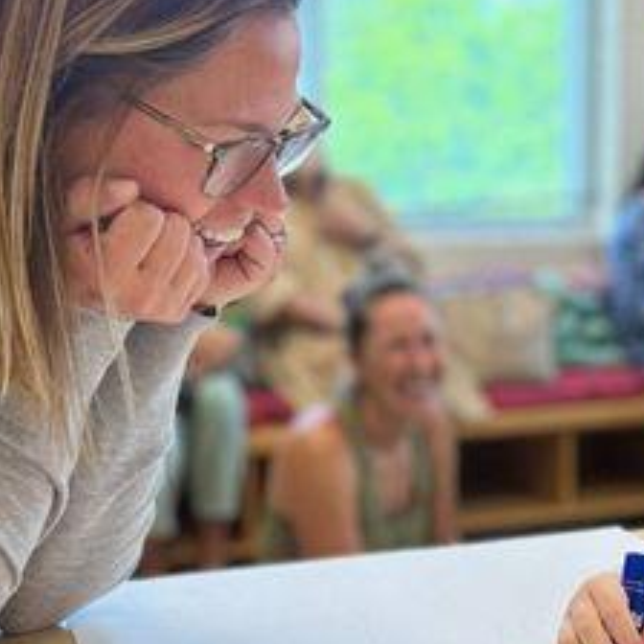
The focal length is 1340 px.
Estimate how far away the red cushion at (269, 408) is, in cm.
302.9
